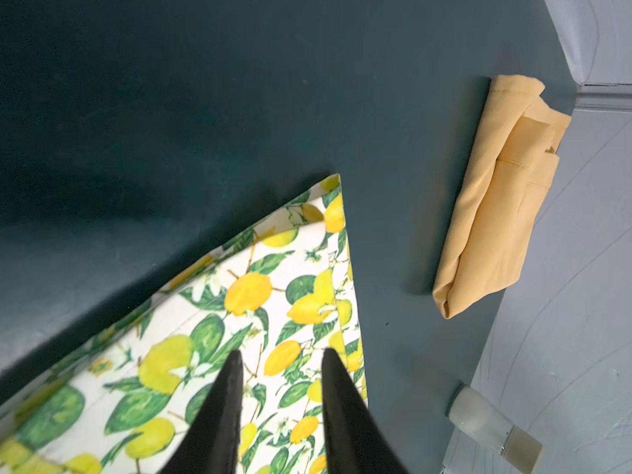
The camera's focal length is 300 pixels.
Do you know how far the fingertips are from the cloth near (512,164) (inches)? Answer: 10.6 inches, roughly.
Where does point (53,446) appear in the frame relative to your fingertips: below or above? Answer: Point (53,446) appears below the fingertips in the frame.
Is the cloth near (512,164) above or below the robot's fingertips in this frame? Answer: In the frame, the cloth near (512,164) is above the robot's fingertips.
